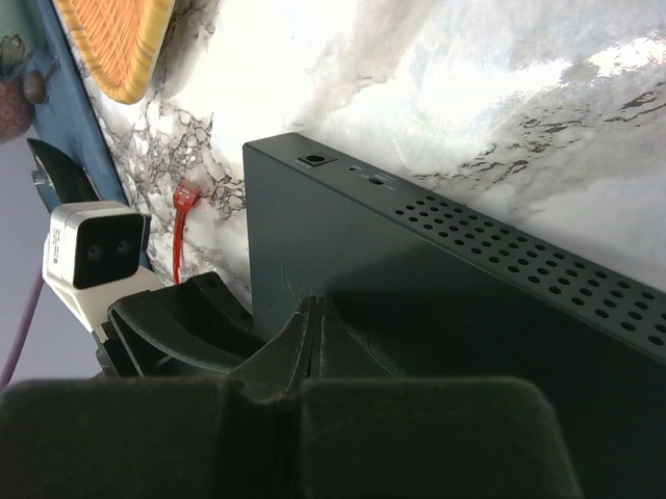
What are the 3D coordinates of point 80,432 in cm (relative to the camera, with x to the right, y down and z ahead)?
(-2.0, 1.4, 3.1)

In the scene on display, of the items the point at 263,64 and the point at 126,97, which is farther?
the point at 126,97

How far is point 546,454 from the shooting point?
0.030m

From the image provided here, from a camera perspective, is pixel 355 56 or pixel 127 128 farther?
pixel 127 128

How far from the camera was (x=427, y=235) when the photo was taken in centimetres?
10.6

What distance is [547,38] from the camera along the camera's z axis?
93 millimetres

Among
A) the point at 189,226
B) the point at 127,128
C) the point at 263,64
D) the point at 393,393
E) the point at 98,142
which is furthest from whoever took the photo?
the point at 98,142

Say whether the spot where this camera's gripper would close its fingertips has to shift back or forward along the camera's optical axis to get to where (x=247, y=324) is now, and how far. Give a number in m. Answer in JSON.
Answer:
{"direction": "forward", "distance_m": 0.077}

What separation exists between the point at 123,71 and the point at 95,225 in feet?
0.303

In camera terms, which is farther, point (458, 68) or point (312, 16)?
point (312, 16)

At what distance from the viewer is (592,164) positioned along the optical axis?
95 mm

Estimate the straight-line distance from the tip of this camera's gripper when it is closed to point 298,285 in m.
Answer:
0.017

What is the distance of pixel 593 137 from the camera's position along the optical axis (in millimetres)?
93

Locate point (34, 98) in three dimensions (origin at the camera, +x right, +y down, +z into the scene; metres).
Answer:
(-0.341, -0.174, 0.457)

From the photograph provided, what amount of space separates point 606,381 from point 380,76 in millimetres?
103

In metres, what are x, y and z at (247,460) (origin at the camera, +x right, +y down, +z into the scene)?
(-0.010, 0.023, 0.045)

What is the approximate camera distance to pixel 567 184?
0.100 meters

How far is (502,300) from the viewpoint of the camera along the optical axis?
9.5cm

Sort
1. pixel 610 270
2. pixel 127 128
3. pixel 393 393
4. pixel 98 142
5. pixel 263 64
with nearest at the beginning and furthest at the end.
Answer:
pixel 393 393 < pixel 610 270 < pixel 263 64 < pixel 127 128 < pixel 98 142

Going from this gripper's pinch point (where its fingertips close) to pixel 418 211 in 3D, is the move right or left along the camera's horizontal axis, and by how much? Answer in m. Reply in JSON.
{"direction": "right", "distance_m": 0.030}

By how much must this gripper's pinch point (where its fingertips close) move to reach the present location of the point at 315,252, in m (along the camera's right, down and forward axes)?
(-0.001, -0.019, -0.004)

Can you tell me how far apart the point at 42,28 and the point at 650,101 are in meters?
0.466

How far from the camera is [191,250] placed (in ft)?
0.999

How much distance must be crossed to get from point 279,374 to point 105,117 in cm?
35.6

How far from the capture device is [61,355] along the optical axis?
0.645 metres

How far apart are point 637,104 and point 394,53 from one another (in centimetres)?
6.6

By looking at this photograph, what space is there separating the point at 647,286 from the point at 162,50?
9.87 inches
